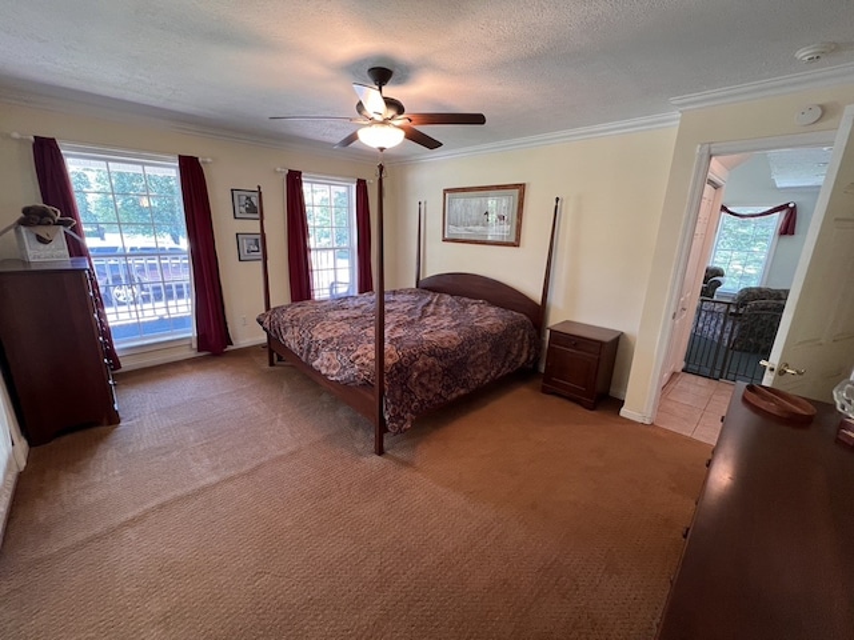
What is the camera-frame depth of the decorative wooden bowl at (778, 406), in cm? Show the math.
Edges: (743, 391), (815, 415)
Actual size across the line of sight ≈ 30.8 cm
Size in the image = sqrt((815 - 743)^2 + (415 - 391)^2) = 76 px
Focal length ≈ 350 px
Distance = focal length * actual size / size in the image = 350 * 30.8 / 76 = 141.8 cm
